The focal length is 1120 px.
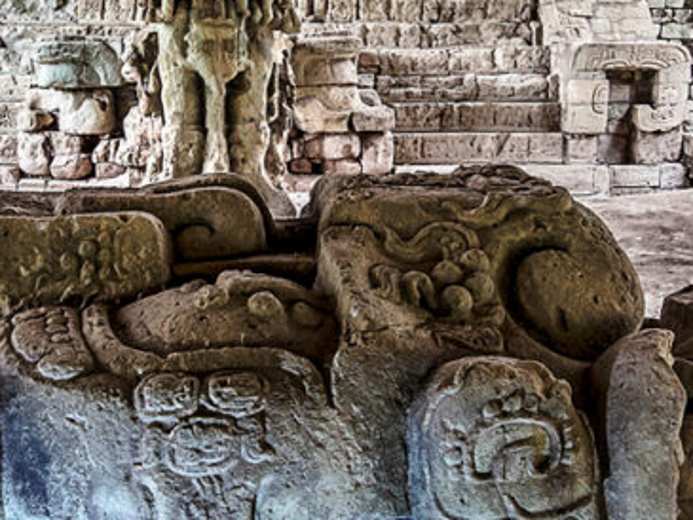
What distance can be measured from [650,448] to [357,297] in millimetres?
552

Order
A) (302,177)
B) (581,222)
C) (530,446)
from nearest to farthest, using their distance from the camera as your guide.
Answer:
(530,446) < (581,222) < (302,177)

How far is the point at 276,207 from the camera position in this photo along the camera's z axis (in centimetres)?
595

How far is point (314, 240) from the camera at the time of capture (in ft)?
8.02

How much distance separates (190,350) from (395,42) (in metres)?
7.42

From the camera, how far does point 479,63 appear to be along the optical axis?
28.9 feet

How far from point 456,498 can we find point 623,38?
7.16 meters

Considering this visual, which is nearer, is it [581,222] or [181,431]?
[181,431]

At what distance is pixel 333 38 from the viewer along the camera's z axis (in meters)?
7.81

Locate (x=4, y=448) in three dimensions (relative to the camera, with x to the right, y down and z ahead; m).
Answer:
(-0.57, 0.31, 1.84)

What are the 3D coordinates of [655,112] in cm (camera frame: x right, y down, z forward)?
(227, -108, 828)

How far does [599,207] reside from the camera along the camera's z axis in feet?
24.8

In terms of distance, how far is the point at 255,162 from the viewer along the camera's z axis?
599cm

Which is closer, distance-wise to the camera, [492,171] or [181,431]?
[181,431]

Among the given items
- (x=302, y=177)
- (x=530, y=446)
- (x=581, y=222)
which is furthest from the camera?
(x=302, y=177)

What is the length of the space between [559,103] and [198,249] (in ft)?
21.3

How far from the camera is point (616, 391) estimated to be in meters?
1.85

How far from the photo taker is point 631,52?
26.8ft

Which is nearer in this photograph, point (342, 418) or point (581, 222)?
point (342, 418)

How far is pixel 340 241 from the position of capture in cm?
211

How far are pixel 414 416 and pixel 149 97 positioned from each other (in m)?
4.97

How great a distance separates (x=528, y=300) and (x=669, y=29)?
357 inches

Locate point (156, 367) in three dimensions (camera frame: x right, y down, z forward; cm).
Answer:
(-32, 18, 185)
